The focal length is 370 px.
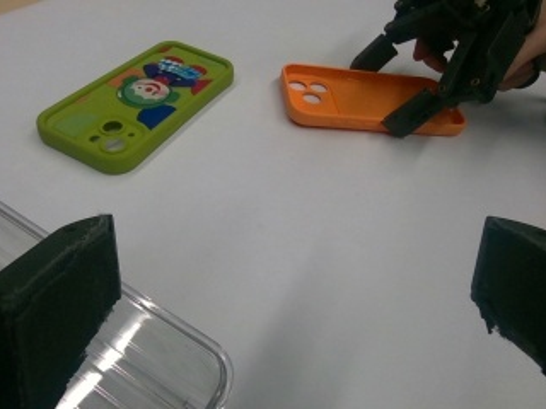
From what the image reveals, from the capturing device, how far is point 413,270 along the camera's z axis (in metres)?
0.220

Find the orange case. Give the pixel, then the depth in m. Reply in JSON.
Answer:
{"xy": [362, 103], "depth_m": 0.322}

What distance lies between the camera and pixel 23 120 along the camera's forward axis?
25.2cm

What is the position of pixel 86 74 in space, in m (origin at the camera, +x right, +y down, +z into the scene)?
(-0.153, -0.107, 0.298)

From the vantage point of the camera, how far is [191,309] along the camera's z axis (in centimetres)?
18.3

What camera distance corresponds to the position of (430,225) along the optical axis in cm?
24.5

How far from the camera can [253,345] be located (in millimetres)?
176

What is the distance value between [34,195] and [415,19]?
305 mm

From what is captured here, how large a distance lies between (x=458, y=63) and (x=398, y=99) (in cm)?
7.4

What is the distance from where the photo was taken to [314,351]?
0.588ft

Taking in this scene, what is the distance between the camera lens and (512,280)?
77 mm

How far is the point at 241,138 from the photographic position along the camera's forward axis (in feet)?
0.893

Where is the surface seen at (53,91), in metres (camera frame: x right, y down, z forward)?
(-0.168, -0.087, 0.278)

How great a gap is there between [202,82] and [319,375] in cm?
22.9

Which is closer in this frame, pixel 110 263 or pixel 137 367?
pixel 110 263

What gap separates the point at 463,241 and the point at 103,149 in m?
0.236

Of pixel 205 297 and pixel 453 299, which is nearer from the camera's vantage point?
pixel 205 297

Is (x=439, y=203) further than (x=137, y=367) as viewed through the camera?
Yes
